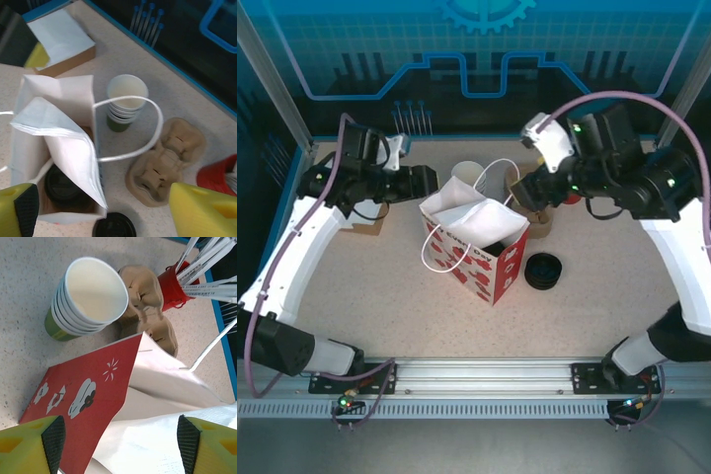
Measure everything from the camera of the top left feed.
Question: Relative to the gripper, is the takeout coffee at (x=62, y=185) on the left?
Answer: Yes

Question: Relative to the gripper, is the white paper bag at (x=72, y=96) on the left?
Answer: Yes

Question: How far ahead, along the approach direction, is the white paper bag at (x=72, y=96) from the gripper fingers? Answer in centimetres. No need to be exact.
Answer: Close to 27 cm.

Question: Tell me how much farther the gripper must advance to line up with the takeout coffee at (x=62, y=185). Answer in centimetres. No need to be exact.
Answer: 20 cm more.

